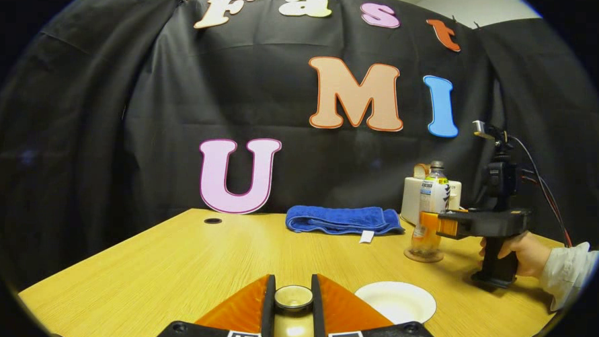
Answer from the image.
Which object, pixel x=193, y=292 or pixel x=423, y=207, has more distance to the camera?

pixel x=423, y=207

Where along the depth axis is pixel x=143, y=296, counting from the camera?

16.7 centimeters

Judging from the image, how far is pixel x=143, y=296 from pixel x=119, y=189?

62.5 centimeters

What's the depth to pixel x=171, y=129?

71.5 centimeters

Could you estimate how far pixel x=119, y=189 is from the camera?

57.7 centimeters

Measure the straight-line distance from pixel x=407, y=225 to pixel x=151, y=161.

91.4 centimeters

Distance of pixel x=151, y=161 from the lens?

65.7 centimeters

